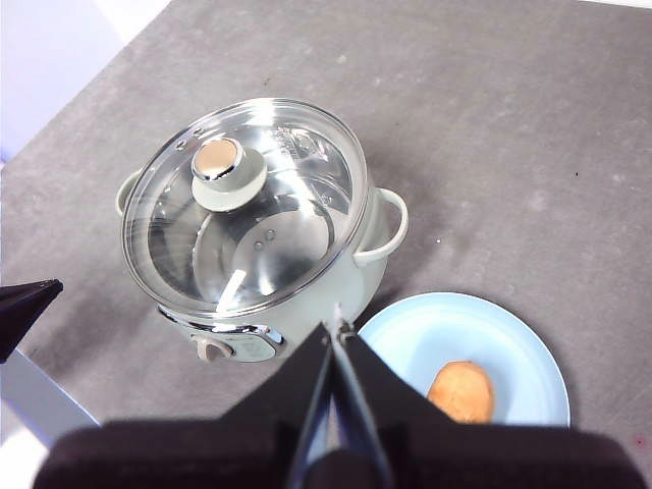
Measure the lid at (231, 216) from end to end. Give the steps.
True size ≈ 23.8 cm
Endpoints: (139, 283), (351, 131)
Size in pixels = √((351 − 139)² + (283 − 131)²) = 261 px
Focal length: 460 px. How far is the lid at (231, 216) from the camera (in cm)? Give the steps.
Distance = focal length × true size ÷ size in pixels = 460 × 23.8 ÷ 261 = 41.9 cm
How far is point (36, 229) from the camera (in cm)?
67.1
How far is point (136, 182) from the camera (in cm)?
46.8
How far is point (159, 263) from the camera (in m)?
0.443
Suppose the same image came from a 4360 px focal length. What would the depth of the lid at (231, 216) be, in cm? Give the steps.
Distance = focal length × true size ÷ size in pixels = 4360 × 23.8 ÷ 261 = 397.6 cm
